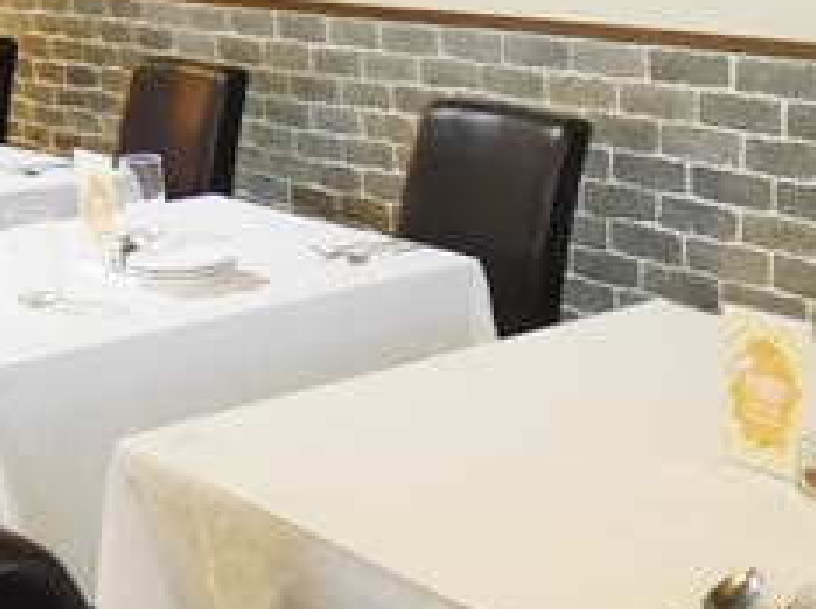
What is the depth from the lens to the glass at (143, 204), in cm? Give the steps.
Opposite edges: (137, 154), (143, 247)
Actual size across the view ~ 14.0 cm
Size in pixels = sqrt((143 - 137)**2 + (247 - 154)**2) = 93 px
Focal length ~ 1620 px
Depth = focal length * actual size / size in pixels = 1620 * 14.0 / 93 = 243.9 cm
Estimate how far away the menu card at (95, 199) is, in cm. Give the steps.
Opposite edges: (92, 152), (101, 259)
Actual size across the view ~ 16.0 cm
Size in pixels = sqrt((101 - 92)**2 + (259 - 152)**2) = 107 px
Depth = focal length * actual size / size in pixels = 1620 * 16.0 / 107 = 242.2 cm
